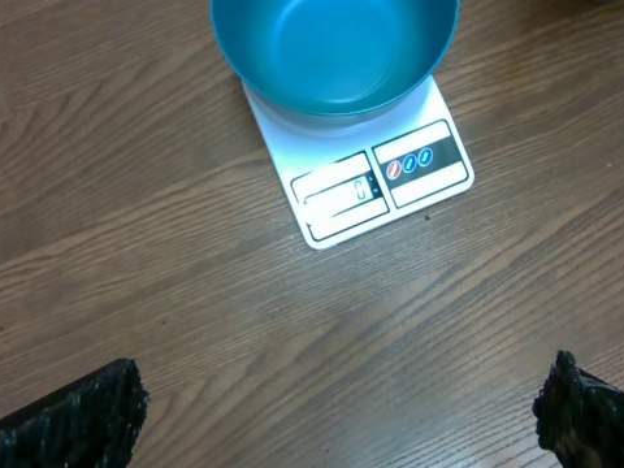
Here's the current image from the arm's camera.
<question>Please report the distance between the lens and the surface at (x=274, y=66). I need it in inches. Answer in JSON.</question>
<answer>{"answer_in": 13.5}</answer>
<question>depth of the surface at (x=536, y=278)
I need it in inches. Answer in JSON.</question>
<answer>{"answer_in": 13.5}</answer>
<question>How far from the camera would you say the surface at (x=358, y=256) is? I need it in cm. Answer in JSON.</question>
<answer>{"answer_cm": 35.9}</answer>
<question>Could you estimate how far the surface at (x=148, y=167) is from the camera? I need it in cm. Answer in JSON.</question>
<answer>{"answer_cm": 38.5}</answer>
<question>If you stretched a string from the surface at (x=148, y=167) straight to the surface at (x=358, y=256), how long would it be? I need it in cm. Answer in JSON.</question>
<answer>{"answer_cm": 20.0}</answer>
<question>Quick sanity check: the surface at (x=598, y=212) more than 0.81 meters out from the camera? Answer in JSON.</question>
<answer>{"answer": false}</answer>
